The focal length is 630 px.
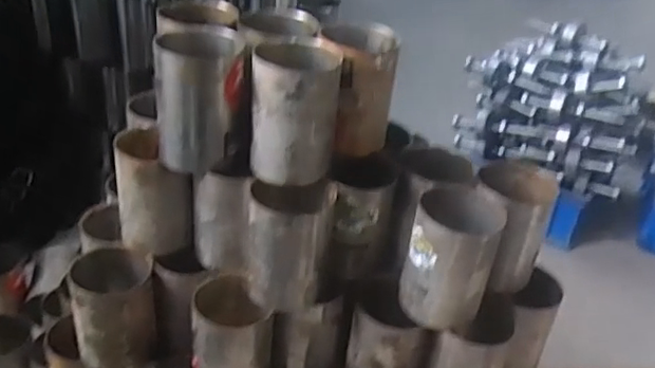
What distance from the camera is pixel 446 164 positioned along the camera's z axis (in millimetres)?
753

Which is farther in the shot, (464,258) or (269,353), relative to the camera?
(269,353)

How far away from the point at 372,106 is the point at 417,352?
11.33 inches

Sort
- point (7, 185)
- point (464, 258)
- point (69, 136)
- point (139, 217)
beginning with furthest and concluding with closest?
point (69, 136), point (7, 185), point (139, 217), point (464, 258)

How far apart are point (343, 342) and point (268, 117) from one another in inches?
11.59

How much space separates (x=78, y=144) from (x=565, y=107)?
107.1 cm

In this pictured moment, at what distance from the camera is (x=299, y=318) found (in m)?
0.734

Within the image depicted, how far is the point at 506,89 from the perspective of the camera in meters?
1.427

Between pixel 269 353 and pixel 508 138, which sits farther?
pixel 508 138

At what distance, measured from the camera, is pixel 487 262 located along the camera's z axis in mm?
670

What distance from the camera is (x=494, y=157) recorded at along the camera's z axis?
1.500 meters

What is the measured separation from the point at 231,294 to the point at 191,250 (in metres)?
0.082

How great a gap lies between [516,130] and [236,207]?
0.917 m

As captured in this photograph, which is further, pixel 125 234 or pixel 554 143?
pixel 554 143

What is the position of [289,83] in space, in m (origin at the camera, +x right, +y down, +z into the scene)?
(-0.036, -0.098, 0.617)

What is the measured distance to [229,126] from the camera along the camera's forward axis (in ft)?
2.213

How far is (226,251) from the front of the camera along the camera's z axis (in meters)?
0.733

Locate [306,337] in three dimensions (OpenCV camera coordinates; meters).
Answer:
(-0.025, 0.183, 0.757)

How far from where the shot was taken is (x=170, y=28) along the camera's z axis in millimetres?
670

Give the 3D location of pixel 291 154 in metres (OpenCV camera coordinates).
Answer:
(-0.038, -0.030, 0.663)

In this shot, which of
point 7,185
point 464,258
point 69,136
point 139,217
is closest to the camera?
point 464,258

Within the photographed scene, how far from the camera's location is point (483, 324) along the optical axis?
0.715 meters

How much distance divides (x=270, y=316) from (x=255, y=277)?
0.053 m
